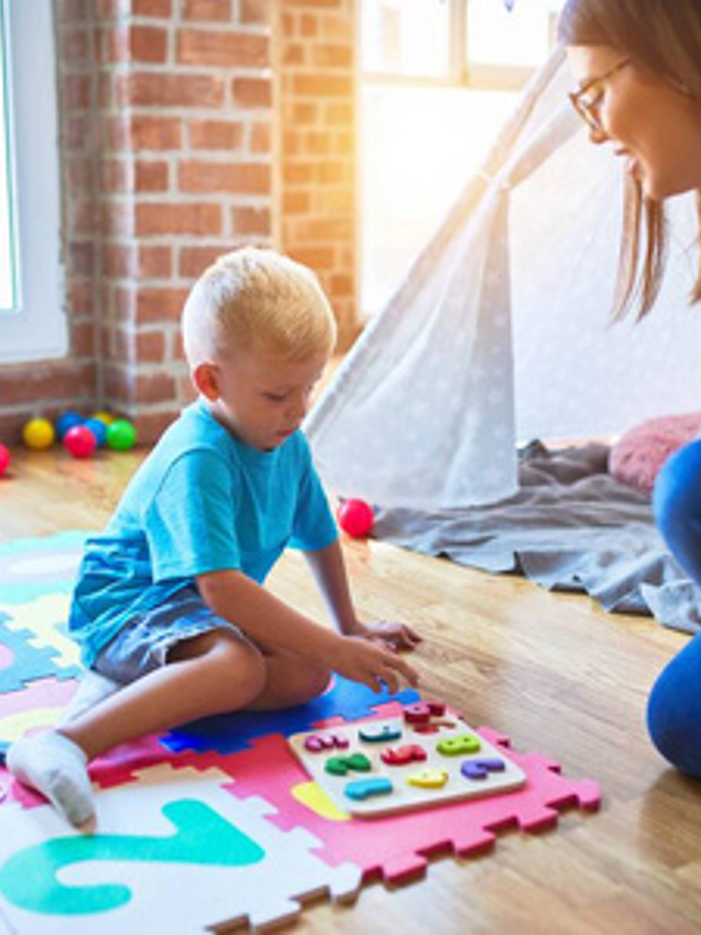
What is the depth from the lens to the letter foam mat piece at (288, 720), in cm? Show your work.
Opposite edges: (174, 752), (407, 689)
Actual size parallel to the image plane ≈ 25.9 cm
Apparent size = √((407 − 174)² + (752 − 689)²) = 241 px
Focal length ≈ 1360 px
Depth = focal length × actual size / apparent size = 1360 × 25.9 / 241 = 146.2 cm
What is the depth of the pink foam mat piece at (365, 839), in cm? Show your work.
Opposite edges: (235, 794), (592, 781)
Actual size parallel to the image plane ≈ 32.9 cm
Apparent size = √((592 − 235)² + (794 − 781)²) = 357 px
Depth = focal length × actual size / apparent size = 1360 × 32.9 / 357 = 125.3 cm
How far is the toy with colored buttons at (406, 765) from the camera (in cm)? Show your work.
Opposite edges: (288, 739), (526, 780)
Actual size parallel to the image plane ≈ 23.7 cm
Apparent size = √((526 − 288)² + (780 − 739)²) = 242 px
Depth = focal length × actual size / apparent size = 1360 × 23.7 / 242 = 133.2 cm
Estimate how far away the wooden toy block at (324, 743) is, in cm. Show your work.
Opposite edges: (304, 744), (348, 740)
Actual size parallel to the image plane ≈ 4.5 cm
Apparent size = √((348 − 304)² + (744 − 740)²) = 44 px
Depth = focal length × actual size / apparent size = 1360 × 4.5 / 44 = 139.1 cm
